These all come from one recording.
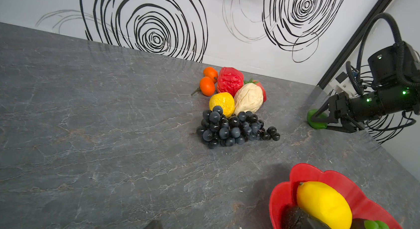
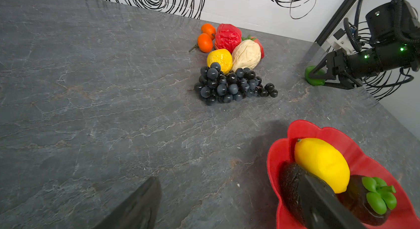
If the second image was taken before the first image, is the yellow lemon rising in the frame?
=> no
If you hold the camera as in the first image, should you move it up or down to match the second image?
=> down
